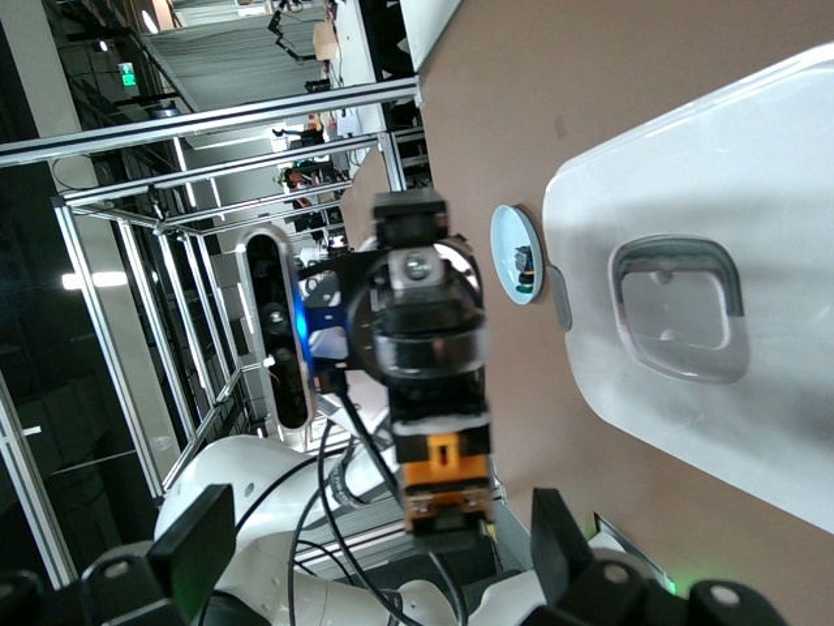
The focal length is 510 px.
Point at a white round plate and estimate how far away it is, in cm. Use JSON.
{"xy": [511, 231], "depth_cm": 90.2}
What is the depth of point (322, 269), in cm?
28.3
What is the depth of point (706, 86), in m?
0.439
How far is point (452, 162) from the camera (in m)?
1.154
